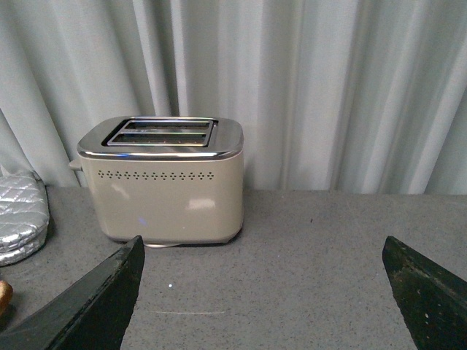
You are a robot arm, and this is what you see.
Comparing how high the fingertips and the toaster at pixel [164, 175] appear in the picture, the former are lower.
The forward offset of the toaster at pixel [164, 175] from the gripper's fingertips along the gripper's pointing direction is 286mm.
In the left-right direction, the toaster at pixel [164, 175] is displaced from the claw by 108mm to the left.
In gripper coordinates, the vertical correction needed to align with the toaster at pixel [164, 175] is 135mm down.
